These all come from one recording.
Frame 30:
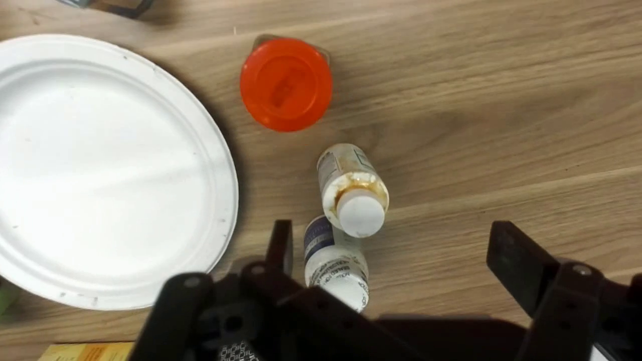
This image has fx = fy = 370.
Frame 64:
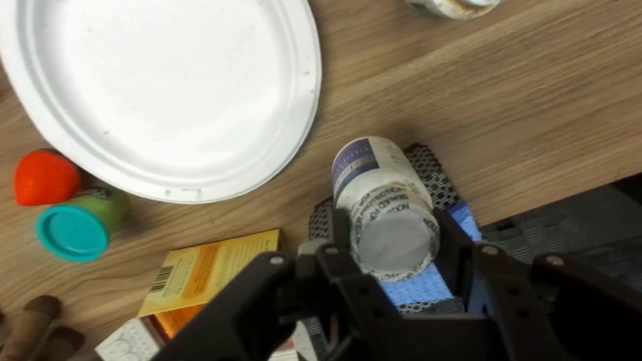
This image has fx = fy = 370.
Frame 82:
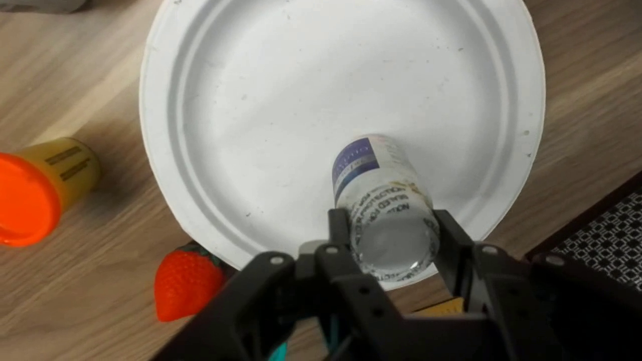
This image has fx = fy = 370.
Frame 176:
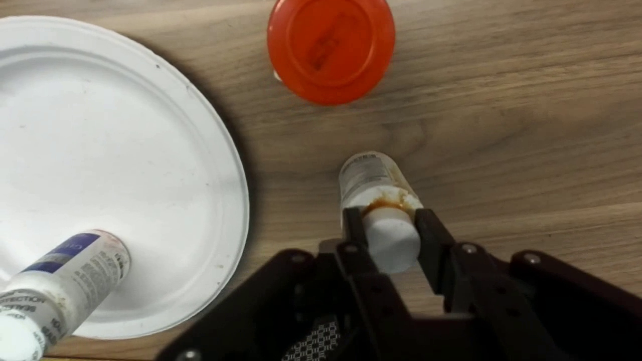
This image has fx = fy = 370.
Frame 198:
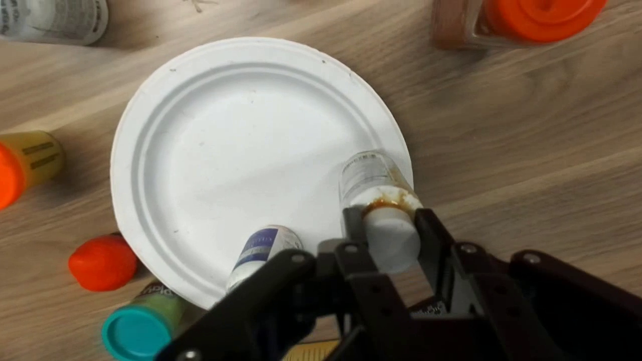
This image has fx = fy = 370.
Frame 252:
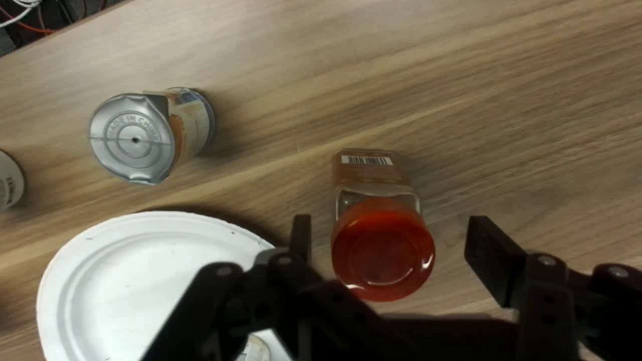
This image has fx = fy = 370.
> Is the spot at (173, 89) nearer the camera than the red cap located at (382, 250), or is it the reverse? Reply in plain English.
The red cap located at (382, 250), by the look of it.
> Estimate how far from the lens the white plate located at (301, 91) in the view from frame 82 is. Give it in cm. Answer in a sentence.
I'd say 20.9 centimetres.
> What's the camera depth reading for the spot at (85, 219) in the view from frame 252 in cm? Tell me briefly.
Approximately 27.0 centimetres.
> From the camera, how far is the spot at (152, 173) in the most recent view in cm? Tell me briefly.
19.1 centimetres or so.
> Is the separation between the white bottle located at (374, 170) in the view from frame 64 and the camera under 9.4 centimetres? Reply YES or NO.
NO
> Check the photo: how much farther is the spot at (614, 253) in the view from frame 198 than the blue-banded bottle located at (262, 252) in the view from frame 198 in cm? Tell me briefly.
Looks like 4.2 centimetres.
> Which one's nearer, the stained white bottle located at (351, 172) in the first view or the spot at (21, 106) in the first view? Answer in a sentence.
The stained white bottle located at (351, 172) in the first view is nearer.
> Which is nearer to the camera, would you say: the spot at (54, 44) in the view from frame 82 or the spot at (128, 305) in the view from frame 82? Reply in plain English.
The spot at (54, 44) in the view from frame 82, by the look of it.
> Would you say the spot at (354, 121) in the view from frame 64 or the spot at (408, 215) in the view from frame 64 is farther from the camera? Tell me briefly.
Probably the spot at (354, 121) in the view from frame 64.
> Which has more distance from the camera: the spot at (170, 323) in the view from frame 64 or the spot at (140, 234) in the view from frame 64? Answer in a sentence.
The spot at (140, 234) in the view from frame 64 is the farther one.
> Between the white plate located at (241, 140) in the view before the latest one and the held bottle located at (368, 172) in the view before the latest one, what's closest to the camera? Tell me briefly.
Looks like the held bottle.
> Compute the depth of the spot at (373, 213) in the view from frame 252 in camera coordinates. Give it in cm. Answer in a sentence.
That's 14.8 centimetres.
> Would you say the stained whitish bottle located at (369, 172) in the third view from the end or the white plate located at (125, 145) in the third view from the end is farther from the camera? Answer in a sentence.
It's the white plate.
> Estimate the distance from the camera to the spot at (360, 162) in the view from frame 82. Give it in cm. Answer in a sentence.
Its depth is about 18.2 centimetres.
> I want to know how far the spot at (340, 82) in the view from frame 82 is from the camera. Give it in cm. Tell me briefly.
20.6 centimetres from the camera.
